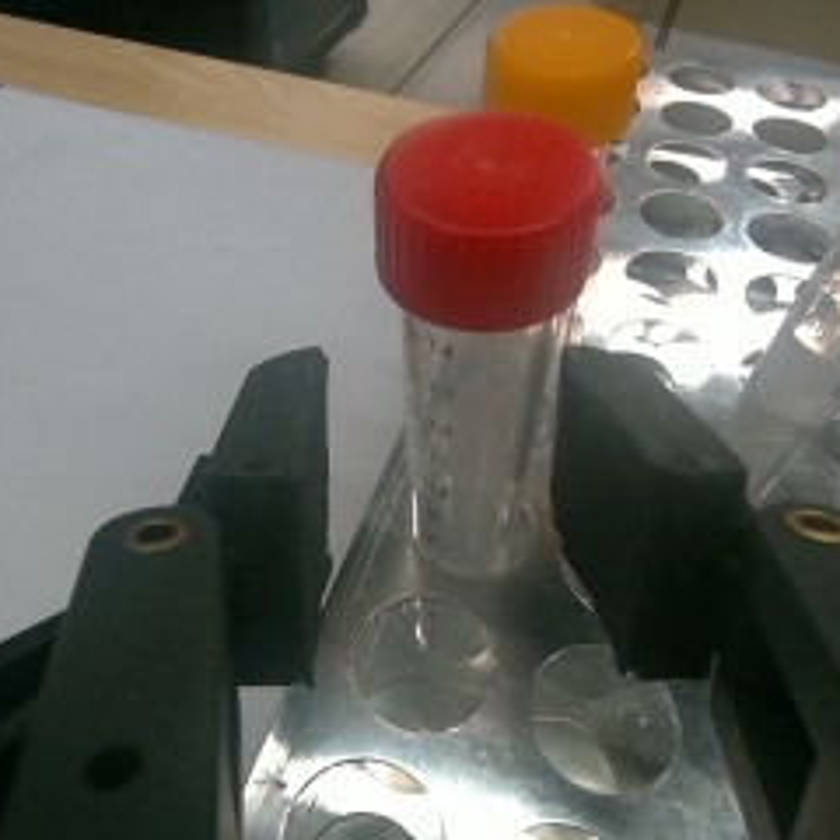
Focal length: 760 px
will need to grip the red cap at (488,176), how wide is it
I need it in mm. The red cap at (488,176): about 17mm.
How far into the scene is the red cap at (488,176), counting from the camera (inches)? Approximately 2.4in.
